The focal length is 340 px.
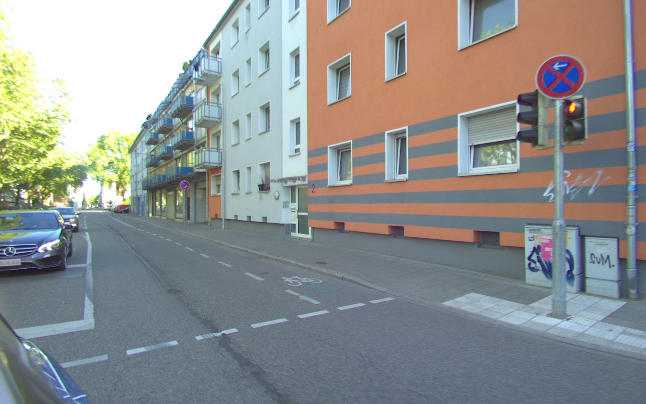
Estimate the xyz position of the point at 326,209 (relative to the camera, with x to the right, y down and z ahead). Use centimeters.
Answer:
(29, 30, 1172)

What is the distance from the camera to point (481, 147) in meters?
7.90

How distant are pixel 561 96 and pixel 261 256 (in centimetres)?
852

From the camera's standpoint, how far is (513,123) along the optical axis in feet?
22.4

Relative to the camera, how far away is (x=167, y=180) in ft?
109

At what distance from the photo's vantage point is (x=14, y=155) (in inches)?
2049

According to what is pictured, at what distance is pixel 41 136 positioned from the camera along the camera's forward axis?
36.2 metres

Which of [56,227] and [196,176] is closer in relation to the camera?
[56,227]

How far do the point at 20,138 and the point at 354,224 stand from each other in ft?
153

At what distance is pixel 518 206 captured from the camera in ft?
21.3

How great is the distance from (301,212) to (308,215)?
614 millimetres

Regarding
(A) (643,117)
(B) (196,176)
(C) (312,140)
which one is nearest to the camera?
(A) (643,117)

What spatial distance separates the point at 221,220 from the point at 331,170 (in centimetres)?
1213

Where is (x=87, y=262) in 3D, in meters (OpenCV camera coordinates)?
(-6.57, 1.71, 9.60)

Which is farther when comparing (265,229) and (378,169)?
(265,229)

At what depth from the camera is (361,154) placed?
33.5 feet

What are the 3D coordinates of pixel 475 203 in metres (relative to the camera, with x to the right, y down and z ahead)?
(3.39, 0.05, 7.20)

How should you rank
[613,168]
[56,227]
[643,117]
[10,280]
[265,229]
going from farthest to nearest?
[265,229], [56,227], [10,280], [613,168], [643,117]

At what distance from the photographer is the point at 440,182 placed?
7.91 m

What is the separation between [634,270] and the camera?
5.23 metres

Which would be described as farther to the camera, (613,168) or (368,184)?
(368,184)

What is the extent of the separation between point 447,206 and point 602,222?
286 cm

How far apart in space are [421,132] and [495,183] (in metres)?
2.26
